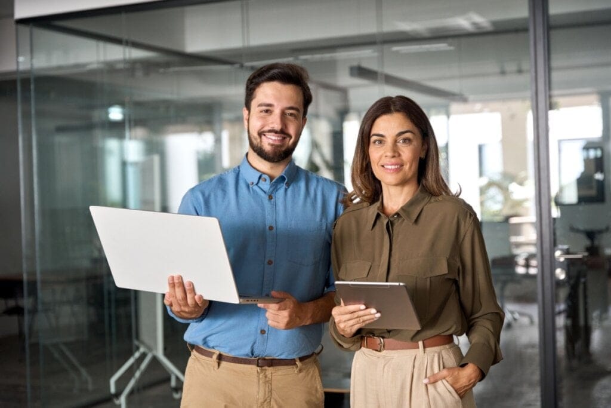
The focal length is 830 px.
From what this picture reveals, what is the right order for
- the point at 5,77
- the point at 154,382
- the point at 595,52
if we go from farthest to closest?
the point at 5,77, the point at 154,382, the point at 595,52

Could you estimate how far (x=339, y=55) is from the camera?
439 cm

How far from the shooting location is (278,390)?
7.73 ft

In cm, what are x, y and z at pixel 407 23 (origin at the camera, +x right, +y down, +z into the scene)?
(53, -93, 428)

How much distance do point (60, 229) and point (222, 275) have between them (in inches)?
135

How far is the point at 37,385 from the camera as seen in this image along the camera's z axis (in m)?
5.23

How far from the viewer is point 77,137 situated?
5133 millimetres

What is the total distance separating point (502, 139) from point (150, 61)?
211 centimetres

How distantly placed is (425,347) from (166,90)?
10.2 ft

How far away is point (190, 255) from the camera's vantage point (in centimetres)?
203

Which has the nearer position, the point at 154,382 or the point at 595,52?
the point at 595,52

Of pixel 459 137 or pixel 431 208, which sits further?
pixel 459 137

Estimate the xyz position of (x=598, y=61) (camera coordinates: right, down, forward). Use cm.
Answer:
(142, -69, 399)

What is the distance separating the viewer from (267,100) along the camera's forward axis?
238 cm

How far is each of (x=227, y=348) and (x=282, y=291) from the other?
263mm

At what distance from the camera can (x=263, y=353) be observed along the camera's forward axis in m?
2.37

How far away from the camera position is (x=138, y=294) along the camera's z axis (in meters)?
4.95

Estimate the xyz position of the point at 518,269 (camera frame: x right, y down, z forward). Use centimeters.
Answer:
(105, 32, 407)

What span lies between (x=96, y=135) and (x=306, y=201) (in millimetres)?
2930

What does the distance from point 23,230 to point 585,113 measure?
11.3 ft

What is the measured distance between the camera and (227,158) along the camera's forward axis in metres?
4.65

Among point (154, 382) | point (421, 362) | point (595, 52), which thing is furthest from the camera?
point (154, 382)

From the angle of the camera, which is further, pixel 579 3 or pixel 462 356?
pixel 579 3
